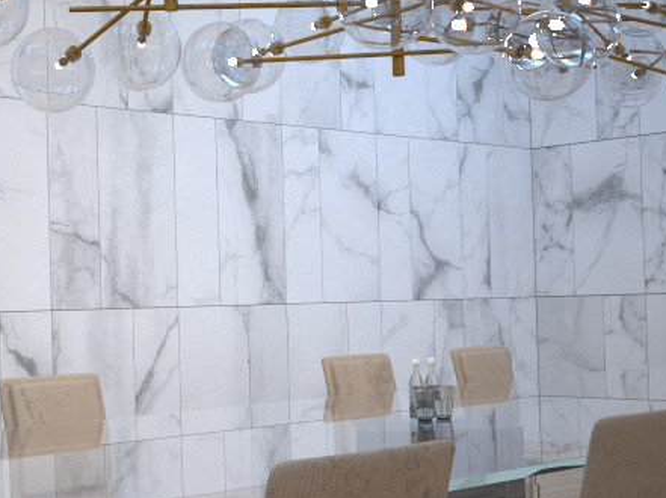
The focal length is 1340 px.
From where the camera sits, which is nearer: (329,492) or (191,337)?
(329,492)

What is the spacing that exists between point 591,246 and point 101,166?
4645 millimetres

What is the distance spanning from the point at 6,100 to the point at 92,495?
507 cm

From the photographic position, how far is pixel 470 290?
428 inches

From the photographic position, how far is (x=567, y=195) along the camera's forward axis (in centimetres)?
1134

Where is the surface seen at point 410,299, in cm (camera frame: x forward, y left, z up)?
(1030, -58, -39)

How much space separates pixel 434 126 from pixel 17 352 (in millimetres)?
4264

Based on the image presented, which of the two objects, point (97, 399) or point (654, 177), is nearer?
point (97, 399)

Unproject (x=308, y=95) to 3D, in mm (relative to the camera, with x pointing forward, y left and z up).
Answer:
(9578, 177, 1088)

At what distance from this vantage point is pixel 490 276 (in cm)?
1107

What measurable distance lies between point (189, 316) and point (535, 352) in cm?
388

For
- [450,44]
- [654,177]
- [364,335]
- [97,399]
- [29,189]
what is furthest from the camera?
[654,177]

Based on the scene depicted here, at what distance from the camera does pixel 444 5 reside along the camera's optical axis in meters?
4.10

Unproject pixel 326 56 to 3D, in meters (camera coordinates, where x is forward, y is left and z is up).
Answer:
(4.72, 0.02, 0.67)

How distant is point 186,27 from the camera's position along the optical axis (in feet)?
28.7

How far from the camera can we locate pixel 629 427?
305cm

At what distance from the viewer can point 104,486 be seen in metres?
3.14

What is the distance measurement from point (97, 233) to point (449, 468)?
5780 mm

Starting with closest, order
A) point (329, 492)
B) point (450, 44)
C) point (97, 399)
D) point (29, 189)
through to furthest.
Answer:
point (329, 492) < point (450, 44) < point (97, 399) < point (29, 189)

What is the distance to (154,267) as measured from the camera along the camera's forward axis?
332 inches

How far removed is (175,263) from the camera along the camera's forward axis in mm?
8573

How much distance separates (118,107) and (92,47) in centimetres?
41

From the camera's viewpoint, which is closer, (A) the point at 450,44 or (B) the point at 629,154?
(A) the point at 450,44
